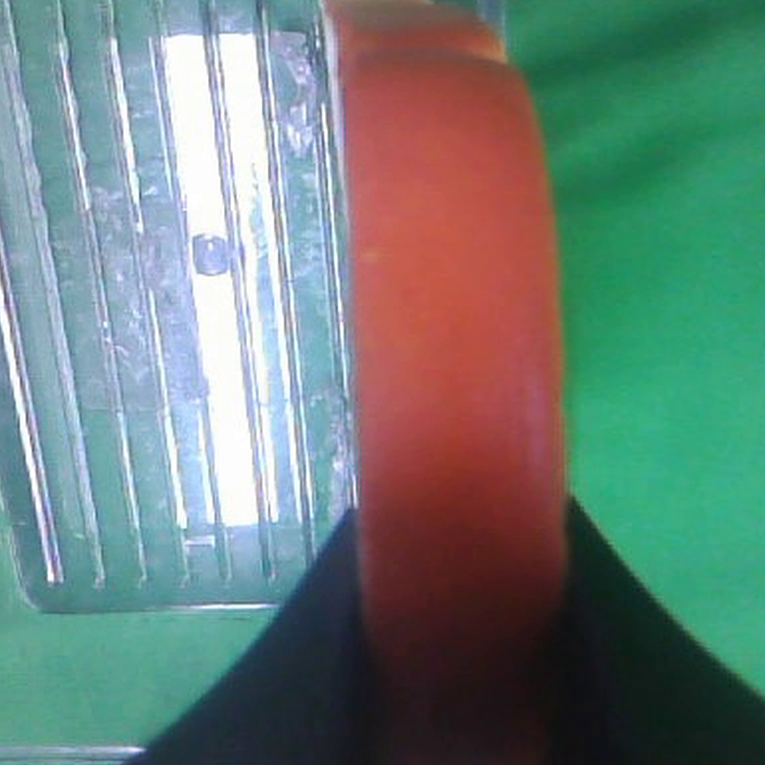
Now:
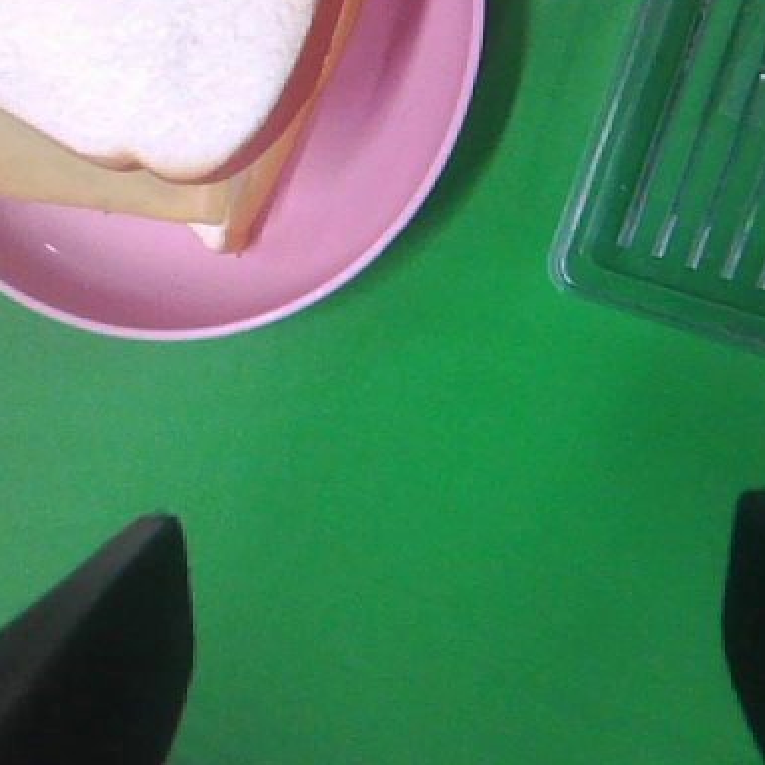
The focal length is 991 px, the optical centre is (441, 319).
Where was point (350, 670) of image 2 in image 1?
out of view
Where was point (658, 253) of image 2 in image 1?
[101, 577]
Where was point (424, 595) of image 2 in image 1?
out of view
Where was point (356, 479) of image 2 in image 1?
out of view
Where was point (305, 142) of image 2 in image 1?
out of view
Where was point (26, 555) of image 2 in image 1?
out of view
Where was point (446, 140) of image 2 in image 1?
out of view
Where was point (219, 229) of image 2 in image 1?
out of view
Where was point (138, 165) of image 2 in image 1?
out of view
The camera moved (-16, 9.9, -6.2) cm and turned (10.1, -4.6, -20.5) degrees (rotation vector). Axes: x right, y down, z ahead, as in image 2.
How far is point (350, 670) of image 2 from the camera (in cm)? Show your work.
Same point in image 1: out of view, so can't triangulate
Depth by eye ≈ 34.6 cm
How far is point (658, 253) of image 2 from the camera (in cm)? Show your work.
Same point in image 1: (101, 577)
Lens distortion: small
With the camera's turn undone = (101, 577) rotated by (-10.1, 4.6, 20.5) degrees = (70, 632)
Shift in x = 70 - 658 = -588 px
Pixels from centre = 70 - 441 = -371 px
Depth = (focal length * move right - pixels from centre * move ahead) / shift = (991 * (-16) - (-371) * (-6.2)) / (-588) = (-15856 - 2300.2) / (-588) = -18156.2 / (-588) = 30.9 cm
